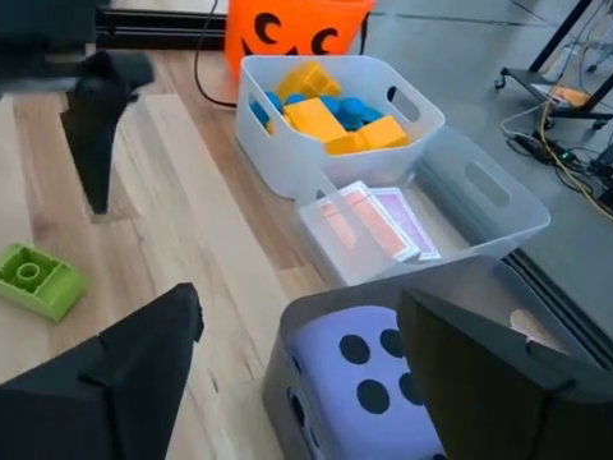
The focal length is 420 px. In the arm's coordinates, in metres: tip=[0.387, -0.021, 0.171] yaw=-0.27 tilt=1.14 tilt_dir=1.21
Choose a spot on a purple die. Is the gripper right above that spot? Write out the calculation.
Purple die: at (374, 385)
Spot straight below the gripper: below the image
Offset right in the image ≈ 0.071 m
Offset up in the image ≈ 0.029 m
Image right, in the arm's axes = (cos(yaw), sin(yaw)) = (cos(-0.27), sin(-0.27)) = (0.964, -0.267)
Image up, in the arm's axes = (-sin(yaw), cos(yaw)) = (0.267, 0.964)
Move = offset right × image right + offset up × image up = 0.071 × (0.964, -0.267) + 0.029 × (0.267, 0.964) = (0.076, 0.009) m
New position = tip + move = (0.387, -0.021) + (0.076, 0.009) = (0.463, -0.012) m
Distance to move = √(0.076² + 0.009²) = 0.077 m
Lined up (within 0.02 m)? 0.077 ≥ 0.02, so no
